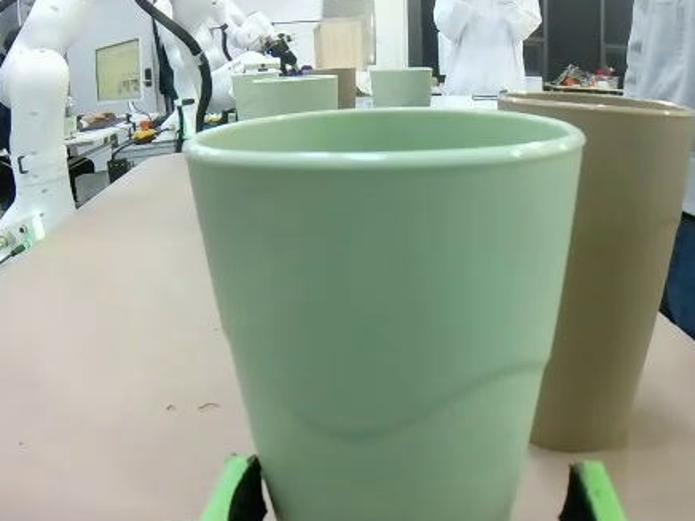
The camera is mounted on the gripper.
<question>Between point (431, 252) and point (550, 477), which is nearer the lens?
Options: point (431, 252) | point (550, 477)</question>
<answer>point (431, 252)</answer>
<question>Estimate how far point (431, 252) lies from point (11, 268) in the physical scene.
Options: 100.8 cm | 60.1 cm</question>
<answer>60.1 cm</answer>
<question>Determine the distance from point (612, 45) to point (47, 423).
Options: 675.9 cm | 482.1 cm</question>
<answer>675.9 cm</answer>
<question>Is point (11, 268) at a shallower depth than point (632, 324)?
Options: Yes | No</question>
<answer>No</answer>
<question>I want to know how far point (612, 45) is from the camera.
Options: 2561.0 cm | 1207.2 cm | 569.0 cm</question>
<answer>569.0 cm</answer>
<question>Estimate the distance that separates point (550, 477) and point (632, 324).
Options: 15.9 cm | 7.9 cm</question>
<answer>7.9 cm</answer>
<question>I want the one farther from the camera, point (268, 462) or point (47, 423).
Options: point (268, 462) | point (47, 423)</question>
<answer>point (47, 423)</answer>
